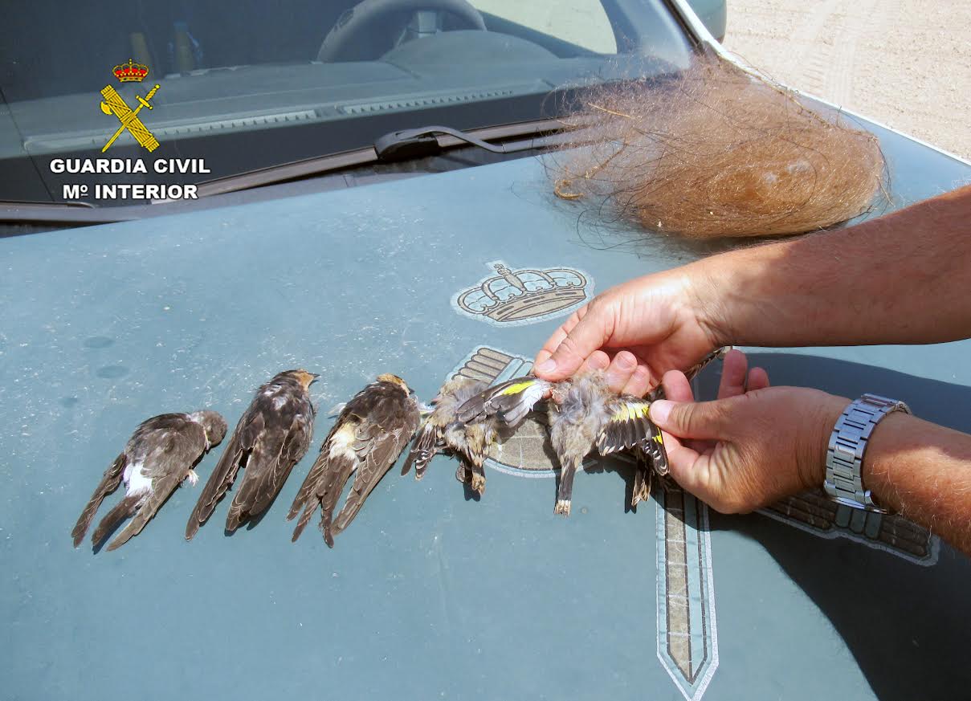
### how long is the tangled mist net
~0.331 meters

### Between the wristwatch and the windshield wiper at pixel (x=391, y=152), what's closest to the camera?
The wristwatch

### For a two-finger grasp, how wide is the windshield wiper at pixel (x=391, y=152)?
~0.028 meters

